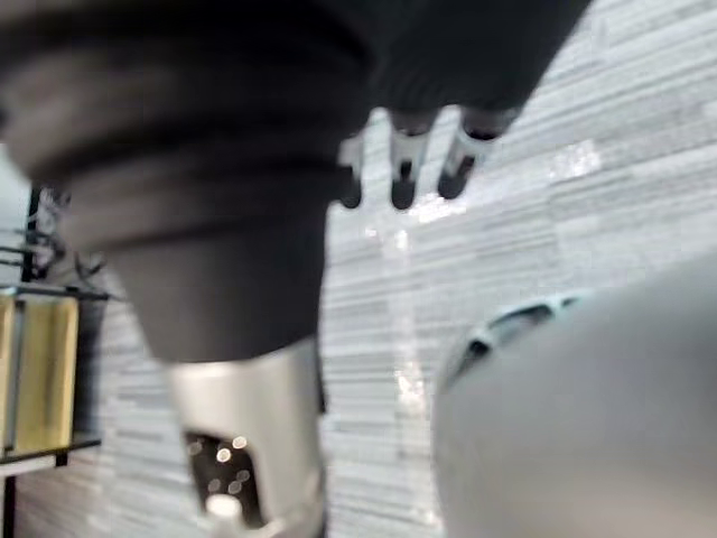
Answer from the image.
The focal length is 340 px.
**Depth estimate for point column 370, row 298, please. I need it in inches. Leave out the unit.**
28.2

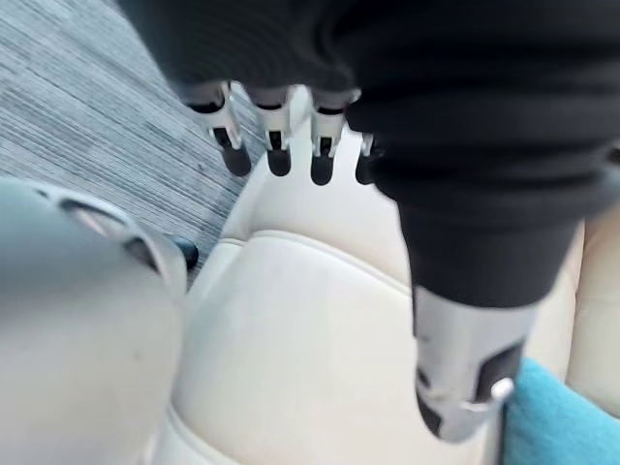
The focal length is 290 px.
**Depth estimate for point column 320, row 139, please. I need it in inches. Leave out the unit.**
6.6

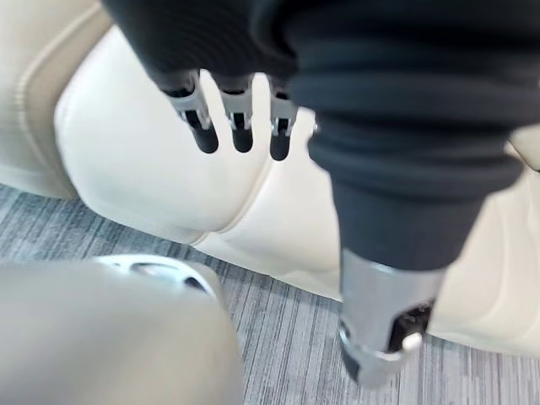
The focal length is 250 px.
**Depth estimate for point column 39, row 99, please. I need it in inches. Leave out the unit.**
9.7

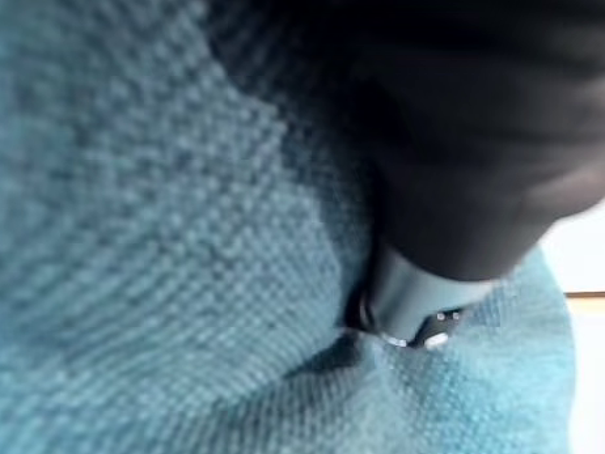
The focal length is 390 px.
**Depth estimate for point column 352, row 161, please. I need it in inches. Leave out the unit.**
3.0

